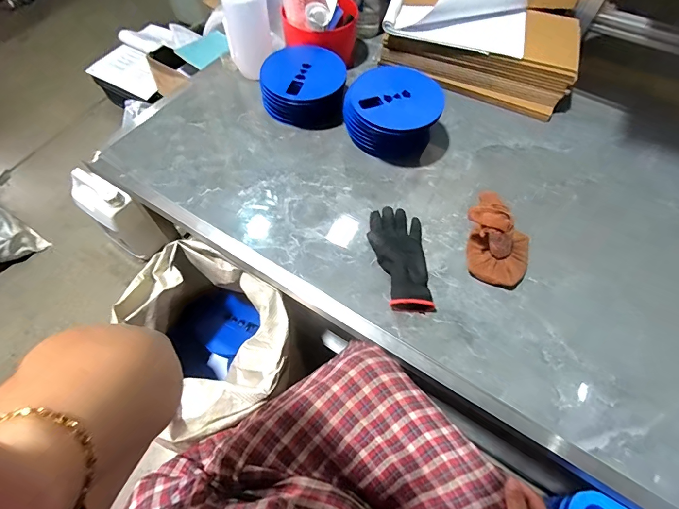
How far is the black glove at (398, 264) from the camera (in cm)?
61.6
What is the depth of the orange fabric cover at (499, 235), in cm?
58.6
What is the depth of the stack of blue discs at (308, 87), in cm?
77.9
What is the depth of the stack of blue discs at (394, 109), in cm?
73.1
